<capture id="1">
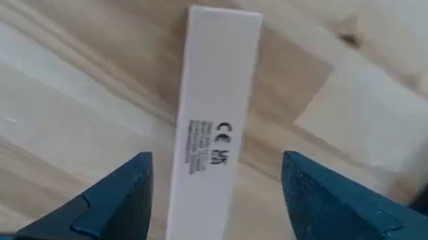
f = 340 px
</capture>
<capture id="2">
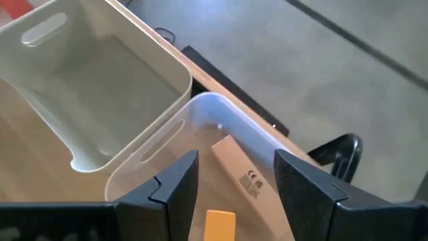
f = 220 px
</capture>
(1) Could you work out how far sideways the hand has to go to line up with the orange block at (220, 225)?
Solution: Left 1 cm
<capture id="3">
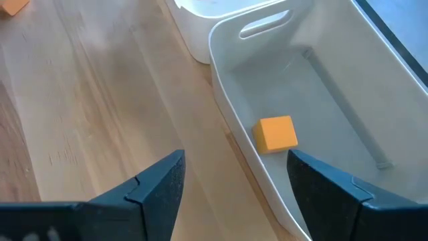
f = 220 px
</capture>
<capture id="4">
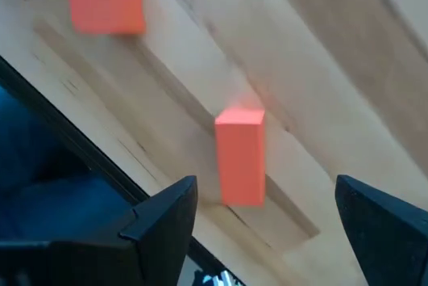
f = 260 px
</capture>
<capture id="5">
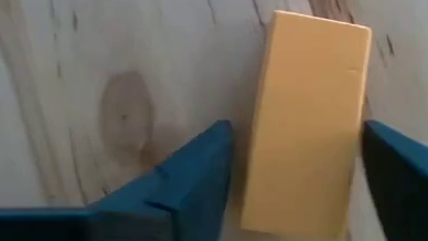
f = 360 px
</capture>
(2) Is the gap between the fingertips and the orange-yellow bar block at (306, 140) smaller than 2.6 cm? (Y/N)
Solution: Y
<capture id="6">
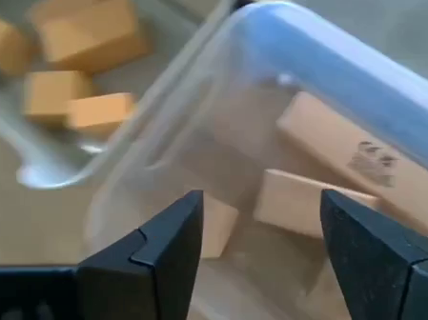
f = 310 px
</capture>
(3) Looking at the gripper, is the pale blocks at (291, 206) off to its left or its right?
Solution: Right
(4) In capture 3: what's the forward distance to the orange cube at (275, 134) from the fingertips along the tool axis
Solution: Roughly 9 cm
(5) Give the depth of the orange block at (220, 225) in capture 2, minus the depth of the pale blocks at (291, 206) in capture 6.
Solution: 5 cm
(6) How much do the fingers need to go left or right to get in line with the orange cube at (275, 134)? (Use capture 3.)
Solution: Right 4 cm
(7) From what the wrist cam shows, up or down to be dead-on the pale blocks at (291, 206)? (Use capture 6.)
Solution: Down
